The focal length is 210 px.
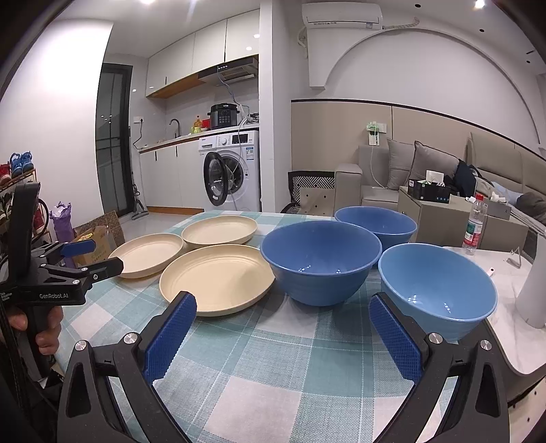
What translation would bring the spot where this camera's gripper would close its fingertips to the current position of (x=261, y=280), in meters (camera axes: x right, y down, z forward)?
(-0.036, 0.036, 0.203)

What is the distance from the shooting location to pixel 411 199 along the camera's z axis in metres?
0.828

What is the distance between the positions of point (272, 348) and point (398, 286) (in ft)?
0.618

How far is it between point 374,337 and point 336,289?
0.283 ft

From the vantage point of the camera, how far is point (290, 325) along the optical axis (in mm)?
255

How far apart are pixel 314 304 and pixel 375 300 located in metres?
0.167

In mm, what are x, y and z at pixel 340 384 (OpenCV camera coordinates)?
(60, 153, 169)

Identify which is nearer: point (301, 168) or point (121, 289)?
point (121, 289)

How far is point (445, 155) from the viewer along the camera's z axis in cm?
116.7

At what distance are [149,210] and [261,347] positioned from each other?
9.721 feet

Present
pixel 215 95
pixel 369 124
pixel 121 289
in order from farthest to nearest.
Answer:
pixel 215 95, pixel 369 124, pixel 121 289

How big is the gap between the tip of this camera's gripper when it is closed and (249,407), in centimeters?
13.3

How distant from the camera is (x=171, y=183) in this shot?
2186 mm

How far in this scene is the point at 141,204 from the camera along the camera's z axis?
7.718ft

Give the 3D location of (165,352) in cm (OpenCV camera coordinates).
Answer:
(-5.0, 5.0, 6.8)

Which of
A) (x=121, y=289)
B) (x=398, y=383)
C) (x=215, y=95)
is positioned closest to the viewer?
(x=398, y=383)

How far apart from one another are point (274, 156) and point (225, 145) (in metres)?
0.460

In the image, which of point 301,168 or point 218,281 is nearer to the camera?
point 218,281

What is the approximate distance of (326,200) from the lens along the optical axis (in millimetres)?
2184

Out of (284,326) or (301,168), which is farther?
(301,168)

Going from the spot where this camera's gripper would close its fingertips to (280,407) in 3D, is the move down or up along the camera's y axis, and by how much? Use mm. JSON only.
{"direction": "down", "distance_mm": 127}

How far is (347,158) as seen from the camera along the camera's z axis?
194.5 cm

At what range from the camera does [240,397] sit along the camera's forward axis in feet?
0.518

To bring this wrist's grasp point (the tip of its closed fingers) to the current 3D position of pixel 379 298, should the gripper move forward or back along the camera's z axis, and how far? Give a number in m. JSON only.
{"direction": "back", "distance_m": 0.032}

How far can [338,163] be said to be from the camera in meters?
2.001

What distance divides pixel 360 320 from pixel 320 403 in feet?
0.439

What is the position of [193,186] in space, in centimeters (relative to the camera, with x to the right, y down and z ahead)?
(-97.0, -53.2, 209.5)
